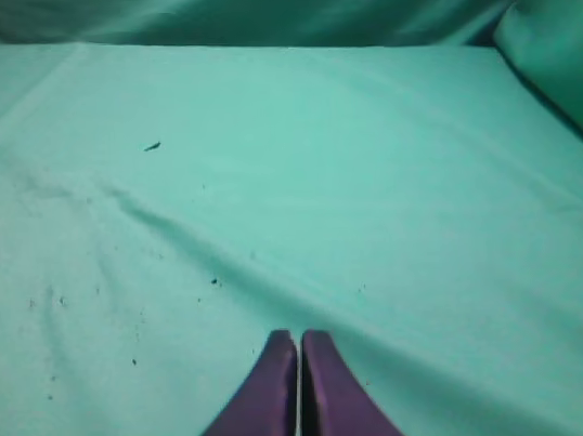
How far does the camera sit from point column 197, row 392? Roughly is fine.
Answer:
271 mm
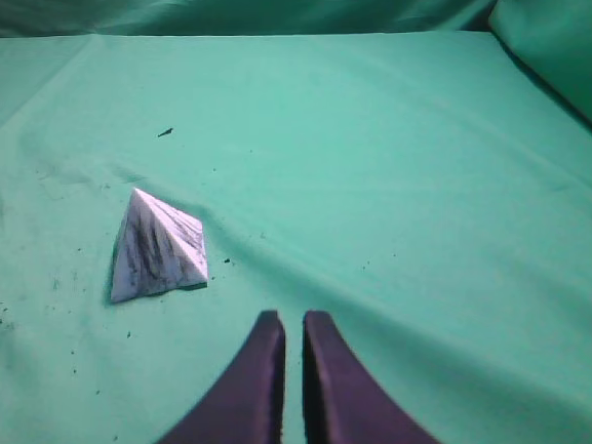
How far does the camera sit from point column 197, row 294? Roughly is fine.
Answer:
313 mm
